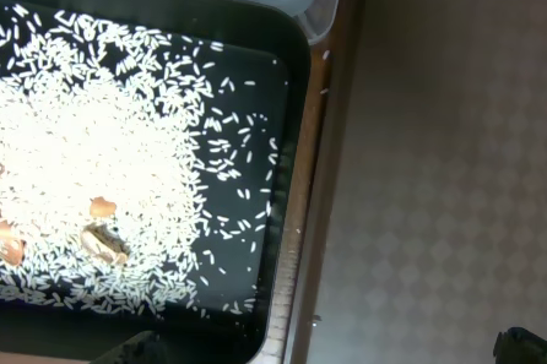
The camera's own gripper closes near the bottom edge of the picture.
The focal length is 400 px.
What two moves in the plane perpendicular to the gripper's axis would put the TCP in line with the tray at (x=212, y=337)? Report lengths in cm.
left 6.9, down 10.0

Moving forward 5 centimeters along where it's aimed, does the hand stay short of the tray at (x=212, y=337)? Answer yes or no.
yes

